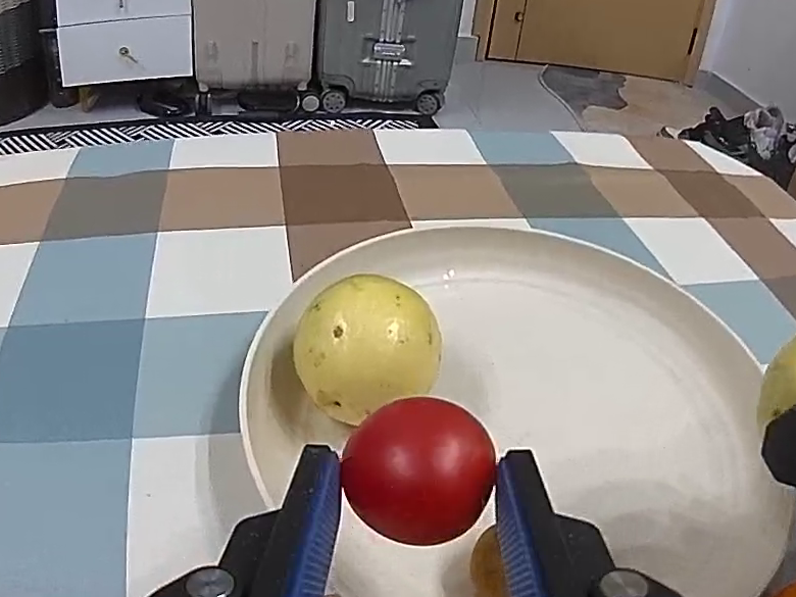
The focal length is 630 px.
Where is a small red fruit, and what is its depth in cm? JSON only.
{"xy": [419, 466], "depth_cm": 11.7}
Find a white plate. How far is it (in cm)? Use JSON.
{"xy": [584, 360], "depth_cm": 32.1}
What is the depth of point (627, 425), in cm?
29.0
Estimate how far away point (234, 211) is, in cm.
40.5
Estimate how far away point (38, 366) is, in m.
0.28
